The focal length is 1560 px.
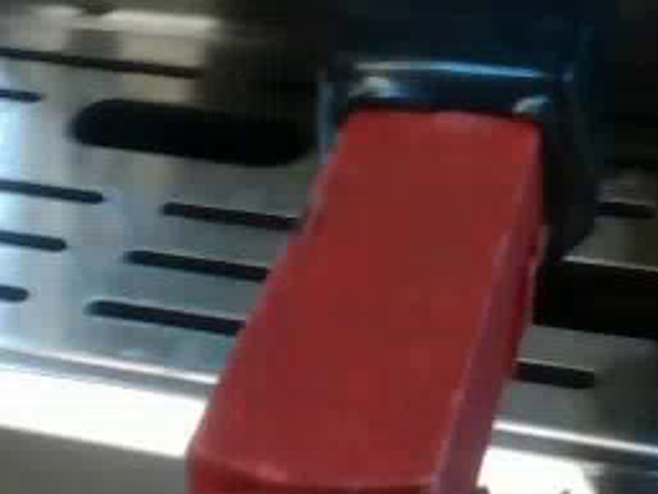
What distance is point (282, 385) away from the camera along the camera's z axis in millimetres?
122

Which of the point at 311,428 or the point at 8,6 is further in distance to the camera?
the point at 8,6

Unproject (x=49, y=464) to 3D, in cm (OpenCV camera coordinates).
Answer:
(-5.0, 3.9, 28.2)

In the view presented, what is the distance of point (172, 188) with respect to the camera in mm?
322

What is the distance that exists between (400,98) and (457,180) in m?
0.013

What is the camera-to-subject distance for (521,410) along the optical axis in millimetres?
259

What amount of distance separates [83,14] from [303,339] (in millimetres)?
268

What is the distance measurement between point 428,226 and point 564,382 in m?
0.137

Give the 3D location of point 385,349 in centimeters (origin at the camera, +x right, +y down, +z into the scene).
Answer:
(0.4, 0.8, 12.5)

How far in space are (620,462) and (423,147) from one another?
0.385 ft

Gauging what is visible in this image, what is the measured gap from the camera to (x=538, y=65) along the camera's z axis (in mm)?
150

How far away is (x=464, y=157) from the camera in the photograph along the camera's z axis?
145mm

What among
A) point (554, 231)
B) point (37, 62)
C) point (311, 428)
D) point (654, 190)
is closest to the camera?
point (311, 428)

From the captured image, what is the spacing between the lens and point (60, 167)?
1.090ft

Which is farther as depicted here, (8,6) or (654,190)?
(8,6)

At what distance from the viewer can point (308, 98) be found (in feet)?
1.126

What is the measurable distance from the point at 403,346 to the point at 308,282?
12 mm

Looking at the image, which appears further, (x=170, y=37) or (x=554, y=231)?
(x=170, y=37)

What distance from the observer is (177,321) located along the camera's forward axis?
0.960 ft

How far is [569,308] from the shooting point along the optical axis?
0.933 feet

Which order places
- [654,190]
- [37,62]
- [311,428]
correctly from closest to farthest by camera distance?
[311,428] → [654,190] → [37,62]

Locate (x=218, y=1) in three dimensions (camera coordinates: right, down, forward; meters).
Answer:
(-0.026, -0.057, 0.367)
